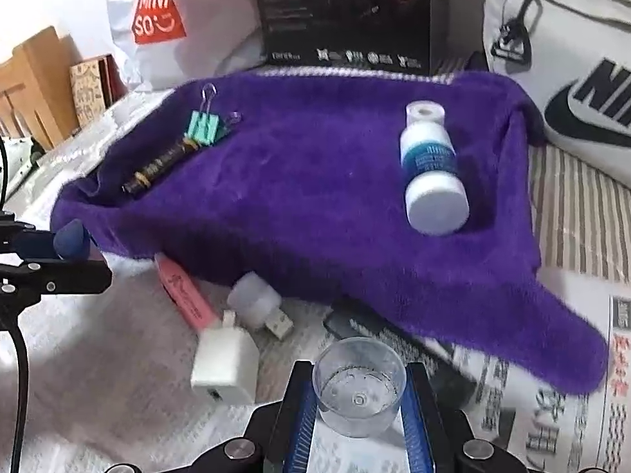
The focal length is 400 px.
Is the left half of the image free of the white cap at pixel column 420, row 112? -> yes
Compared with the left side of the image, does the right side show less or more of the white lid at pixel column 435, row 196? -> more
